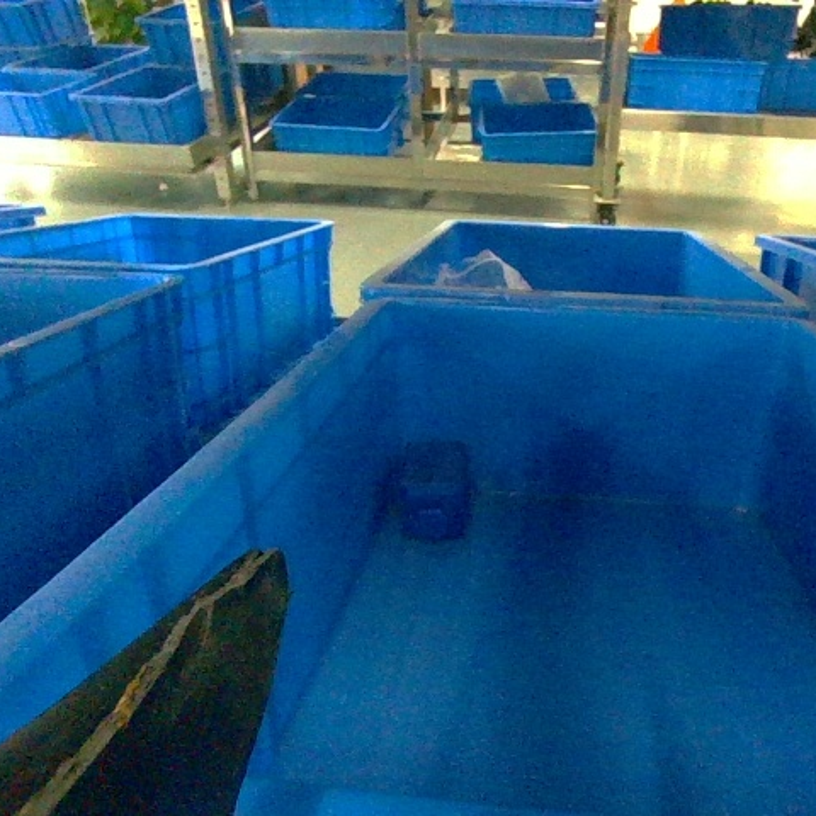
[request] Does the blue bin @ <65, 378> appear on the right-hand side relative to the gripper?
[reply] No.
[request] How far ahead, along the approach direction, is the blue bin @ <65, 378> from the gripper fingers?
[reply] 301 millimeters.
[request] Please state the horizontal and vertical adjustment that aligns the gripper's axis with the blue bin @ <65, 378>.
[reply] Left by 279 millimeters / down by 120 millimeters.
